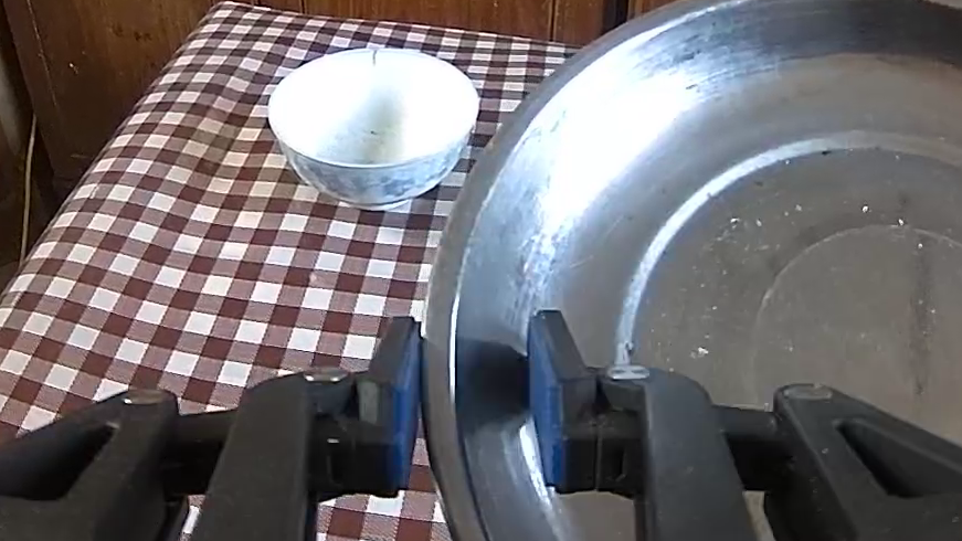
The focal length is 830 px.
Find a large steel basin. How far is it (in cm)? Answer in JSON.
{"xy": [869, 280], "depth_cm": 18.1}
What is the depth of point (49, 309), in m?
0.427
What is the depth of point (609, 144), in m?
0.193
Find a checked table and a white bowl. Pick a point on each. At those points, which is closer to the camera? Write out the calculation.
Checked table: at (218, 269), depth: about 47.3 cm
White bowl: at (374, 139), depth: about 55.8 cm
Comparison: 47.3 < 55.8
Closer: checked table
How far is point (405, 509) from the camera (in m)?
0.355
